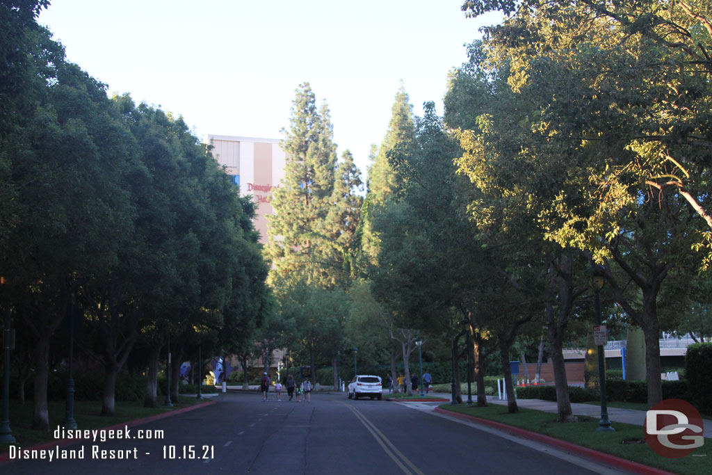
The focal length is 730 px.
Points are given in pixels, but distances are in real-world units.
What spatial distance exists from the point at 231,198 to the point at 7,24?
60.6ft

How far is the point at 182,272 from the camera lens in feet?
81.4

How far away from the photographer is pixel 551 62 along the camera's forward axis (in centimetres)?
1454

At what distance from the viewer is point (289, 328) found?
69.1 metres

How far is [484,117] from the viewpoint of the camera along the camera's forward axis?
1916 cm

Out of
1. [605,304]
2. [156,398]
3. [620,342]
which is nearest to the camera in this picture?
[605,304]

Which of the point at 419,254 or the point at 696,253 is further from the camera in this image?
the point at 419,254

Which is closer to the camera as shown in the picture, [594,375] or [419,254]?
[419,254]

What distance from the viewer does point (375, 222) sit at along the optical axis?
34.3m

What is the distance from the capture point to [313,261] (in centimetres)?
7950

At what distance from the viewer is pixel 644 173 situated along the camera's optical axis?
13.9 m

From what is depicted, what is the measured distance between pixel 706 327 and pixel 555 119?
32.2m

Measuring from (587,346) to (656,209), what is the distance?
20.2m

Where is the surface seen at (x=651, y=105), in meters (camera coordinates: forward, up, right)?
(13.30, 2.40, 5.35)

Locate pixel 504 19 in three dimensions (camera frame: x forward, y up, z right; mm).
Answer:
(15258, 4541, 3087)

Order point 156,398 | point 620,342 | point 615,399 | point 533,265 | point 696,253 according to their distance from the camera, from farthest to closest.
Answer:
point 620,342
point 156,398
point 615,399
point 533,265
point 696,253

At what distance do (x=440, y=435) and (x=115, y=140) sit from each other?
1200 centimetres

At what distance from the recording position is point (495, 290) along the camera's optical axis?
25703 millimetres

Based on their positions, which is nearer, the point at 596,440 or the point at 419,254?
the point at 596,440

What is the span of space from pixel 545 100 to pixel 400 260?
13152 mm

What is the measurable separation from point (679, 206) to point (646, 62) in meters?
4.31

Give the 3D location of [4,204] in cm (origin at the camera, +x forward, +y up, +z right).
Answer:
(1329, 59, -637)

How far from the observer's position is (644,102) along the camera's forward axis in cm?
1301
